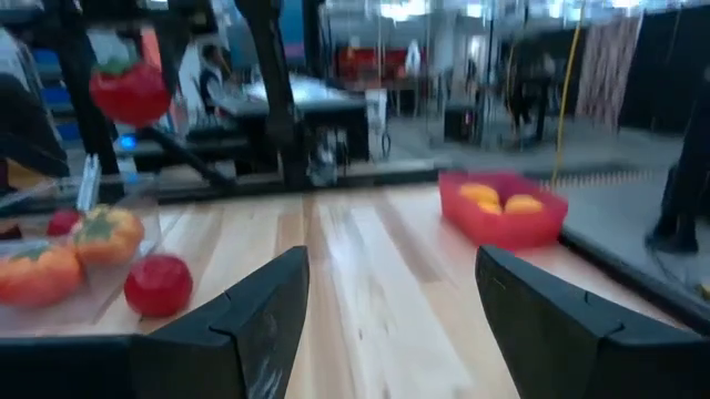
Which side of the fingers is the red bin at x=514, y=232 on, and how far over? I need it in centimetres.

Right by 19.3 centimetres

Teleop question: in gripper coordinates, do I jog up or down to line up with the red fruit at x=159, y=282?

Down

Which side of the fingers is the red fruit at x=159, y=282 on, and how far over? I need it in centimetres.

Left by 21.9 centimetres

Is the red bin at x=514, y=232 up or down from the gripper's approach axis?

Down

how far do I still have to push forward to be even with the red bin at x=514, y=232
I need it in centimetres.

About 34.1 centimetres

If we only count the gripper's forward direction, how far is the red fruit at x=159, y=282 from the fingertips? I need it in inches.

About 8.7 inches

